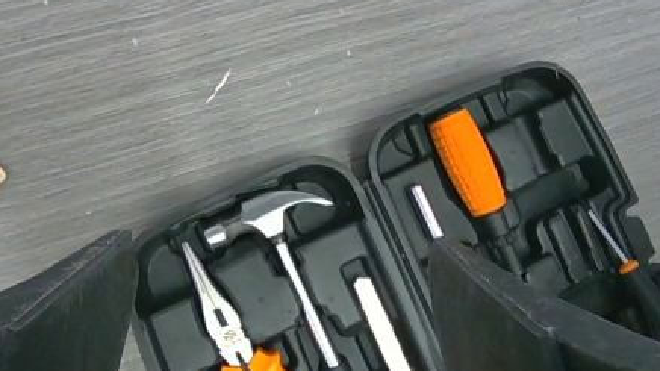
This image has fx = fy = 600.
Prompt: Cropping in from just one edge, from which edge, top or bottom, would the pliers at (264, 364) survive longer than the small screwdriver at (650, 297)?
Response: top

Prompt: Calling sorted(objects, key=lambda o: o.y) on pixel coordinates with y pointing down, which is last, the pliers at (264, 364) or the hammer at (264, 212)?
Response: the pliers

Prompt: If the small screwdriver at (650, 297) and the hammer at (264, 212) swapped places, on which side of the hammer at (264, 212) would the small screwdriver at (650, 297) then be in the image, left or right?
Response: left

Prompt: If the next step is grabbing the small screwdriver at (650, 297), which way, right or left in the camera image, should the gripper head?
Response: right

